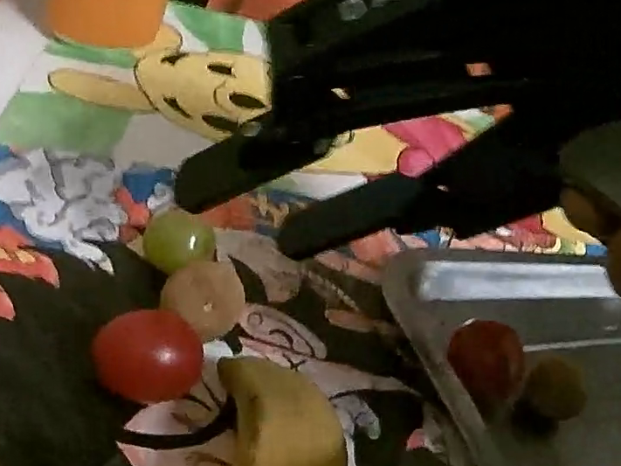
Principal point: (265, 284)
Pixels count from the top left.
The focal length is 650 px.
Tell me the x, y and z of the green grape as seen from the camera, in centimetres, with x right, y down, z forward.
(-2.9, -2.1, 22.6)
